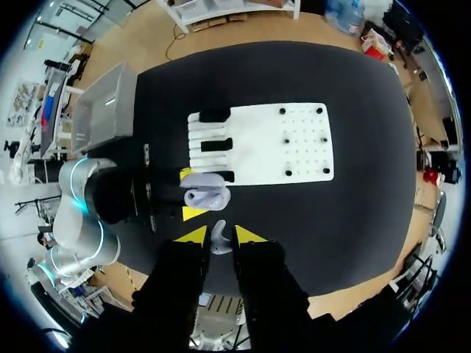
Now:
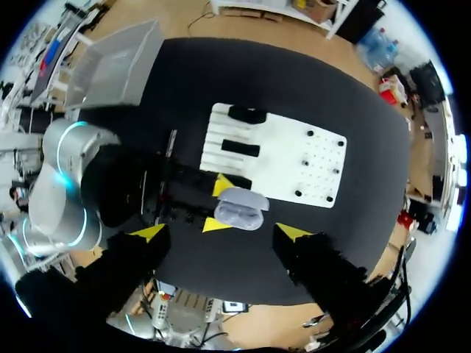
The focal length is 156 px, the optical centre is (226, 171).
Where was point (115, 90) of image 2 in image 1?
[109, 127]
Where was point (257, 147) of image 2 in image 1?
[230, 139]
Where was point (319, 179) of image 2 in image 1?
[308, 152]
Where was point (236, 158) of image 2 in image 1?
[219, 156]
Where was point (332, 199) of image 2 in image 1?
[329, 170]
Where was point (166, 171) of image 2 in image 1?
[145, 177]
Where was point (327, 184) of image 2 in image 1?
[319, 156]
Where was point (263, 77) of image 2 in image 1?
[225, 76]
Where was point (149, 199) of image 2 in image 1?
[139, 202]
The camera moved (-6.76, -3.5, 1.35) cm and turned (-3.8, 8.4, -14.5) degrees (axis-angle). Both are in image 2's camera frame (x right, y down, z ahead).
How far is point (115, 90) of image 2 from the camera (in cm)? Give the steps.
Same point in image 1: (109, 127)
Lens distortion: too large to triangulate
Depth ≈ 31.6 cm
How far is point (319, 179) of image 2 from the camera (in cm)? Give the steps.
Same point in image 1: (308, 152)
Lens distortion: too large to triangulate
Depth ≈ 27.7 cm
